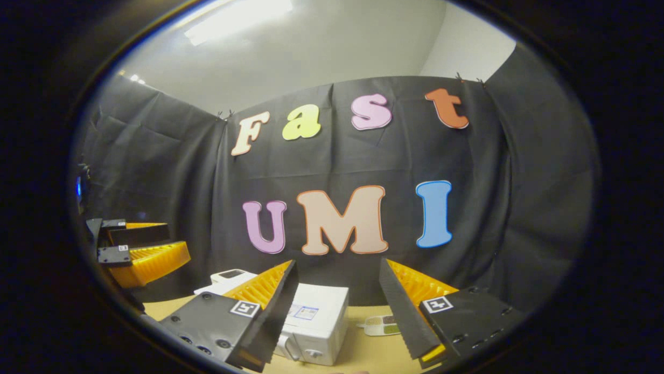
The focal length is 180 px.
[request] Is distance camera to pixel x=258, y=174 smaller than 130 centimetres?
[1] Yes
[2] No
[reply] 1
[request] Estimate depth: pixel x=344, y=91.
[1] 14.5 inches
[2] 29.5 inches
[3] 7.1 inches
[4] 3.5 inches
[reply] 2
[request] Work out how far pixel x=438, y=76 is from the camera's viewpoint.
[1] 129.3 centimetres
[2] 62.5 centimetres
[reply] 2
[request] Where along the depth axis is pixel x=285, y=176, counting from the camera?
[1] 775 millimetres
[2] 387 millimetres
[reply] 1
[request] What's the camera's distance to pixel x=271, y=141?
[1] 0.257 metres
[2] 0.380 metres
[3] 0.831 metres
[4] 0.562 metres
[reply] 3
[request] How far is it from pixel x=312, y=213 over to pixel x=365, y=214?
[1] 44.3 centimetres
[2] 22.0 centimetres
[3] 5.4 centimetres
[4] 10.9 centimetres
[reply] 2
